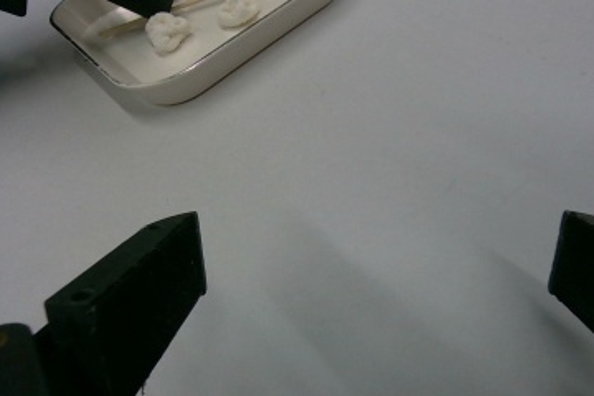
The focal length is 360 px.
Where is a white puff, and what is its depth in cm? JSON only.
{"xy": [167, 27], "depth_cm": 20.2}
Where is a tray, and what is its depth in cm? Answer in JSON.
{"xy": [208, 61], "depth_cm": 17.0}
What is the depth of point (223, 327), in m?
0.114
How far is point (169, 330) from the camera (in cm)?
7.4
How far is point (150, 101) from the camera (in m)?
0.179
